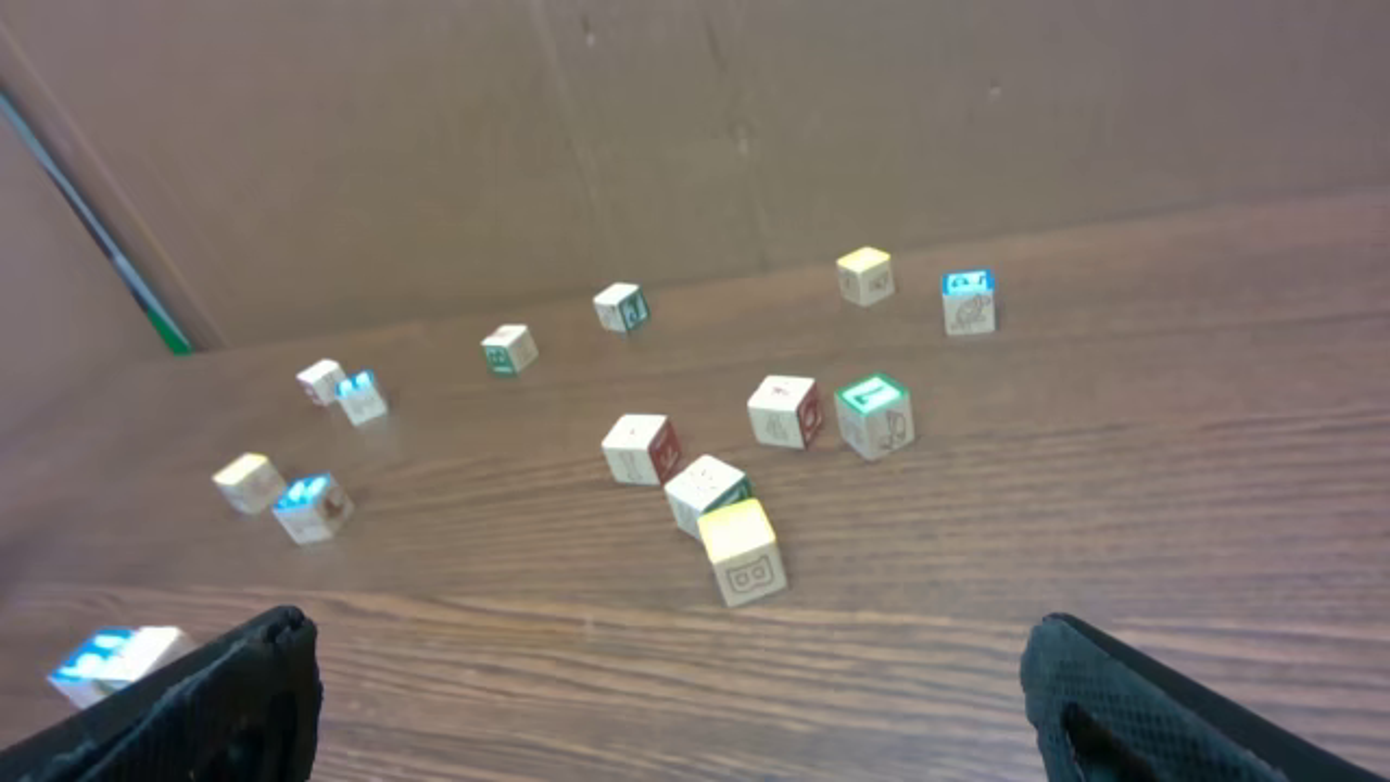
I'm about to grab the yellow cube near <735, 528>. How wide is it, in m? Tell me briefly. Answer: The real width of the yellow cube near <735, 528> is roughly 0.029 metres.
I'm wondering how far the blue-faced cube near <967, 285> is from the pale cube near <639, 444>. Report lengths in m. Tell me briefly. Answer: Going straight from the pale cube near <639, 444> to the blue-faced cube near <967, 285> covers 0.227 metres.
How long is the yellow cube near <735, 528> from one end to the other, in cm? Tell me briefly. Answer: The estimated length of the yellow cube near <735, 528> is 4.2 centimetres.
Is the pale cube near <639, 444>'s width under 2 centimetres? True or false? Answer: False
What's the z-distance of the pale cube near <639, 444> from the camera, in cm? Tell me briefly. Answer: From where the picture was taken, the pale cube near <639, 444> is about 39.2 centimetres away.
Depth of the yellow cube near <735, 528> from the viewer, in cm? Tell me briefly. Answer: Seen from the camera, the yellow cube near <735, 528> lies at a depth of 31.3 centimetres.
